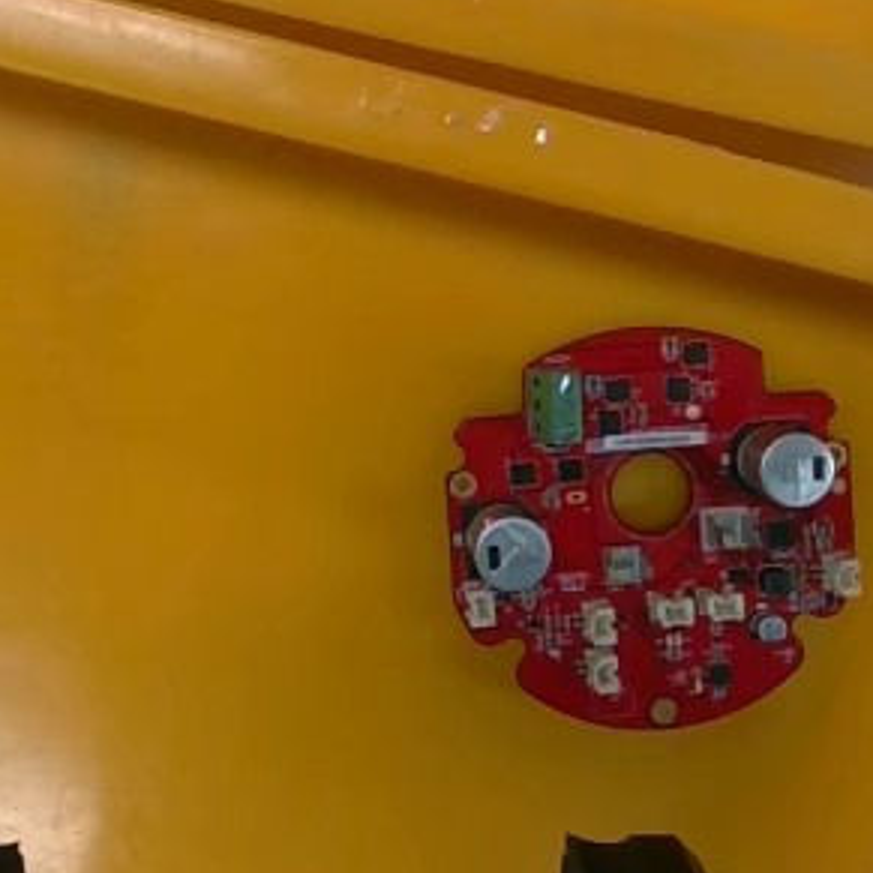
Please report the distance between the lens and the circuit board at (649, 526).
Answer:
Roughly 0.269 meters.
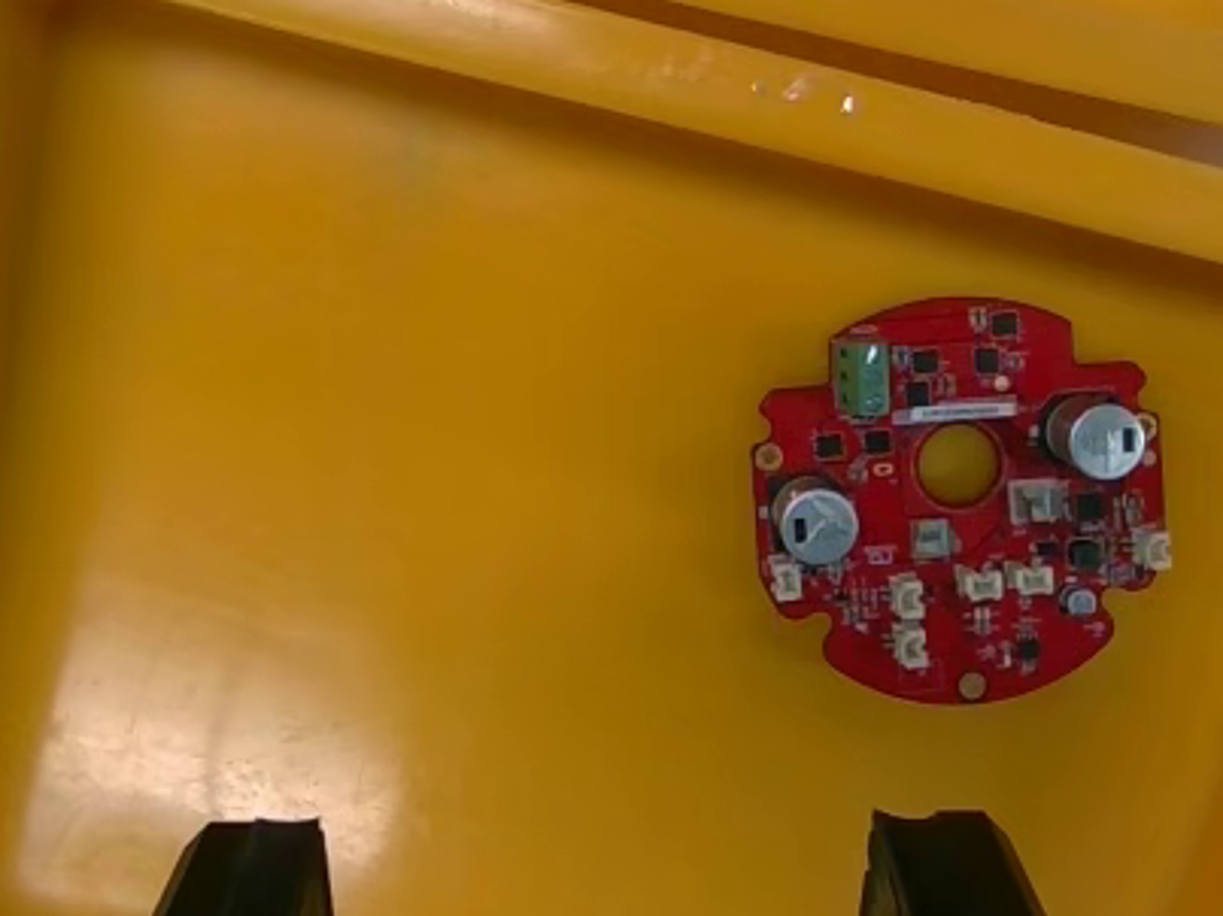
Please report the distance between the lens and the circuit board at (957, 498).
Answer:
Roughly 0.269 meters.
